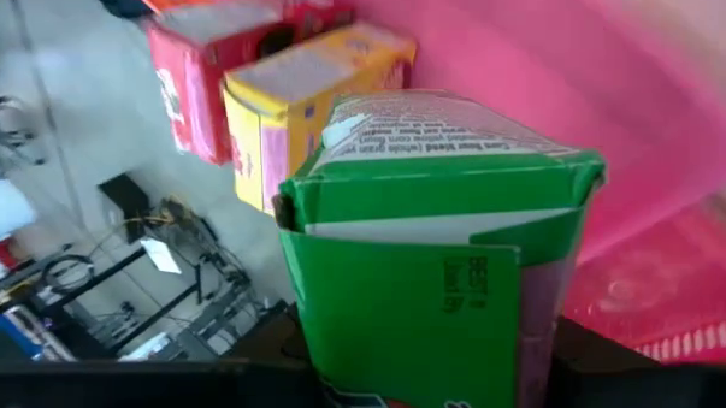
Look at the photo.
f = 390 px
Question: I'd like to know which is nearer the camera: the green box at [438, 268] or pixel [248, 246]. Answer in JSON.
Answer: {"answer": "green box at [438, 268]"}

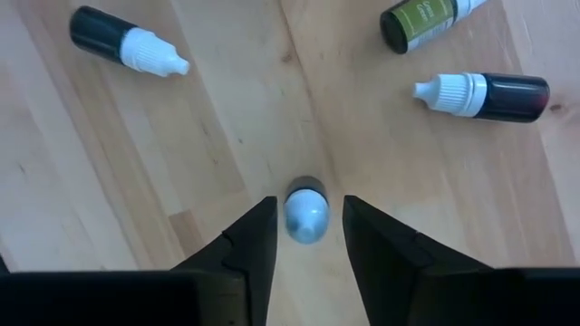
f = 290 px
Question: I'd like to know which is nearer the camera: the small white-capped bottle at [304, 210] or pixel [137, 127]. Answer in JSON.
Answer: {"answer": "small white-capped bottle at [304, 210]"}

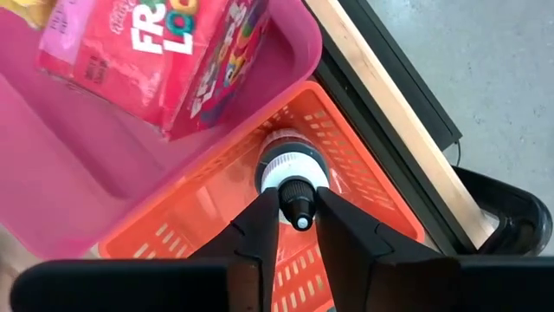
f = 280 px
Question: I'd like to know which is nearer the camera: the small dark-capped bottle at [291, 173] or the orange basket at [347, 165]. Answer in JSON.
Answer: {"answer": "small dark-capped bottle"}

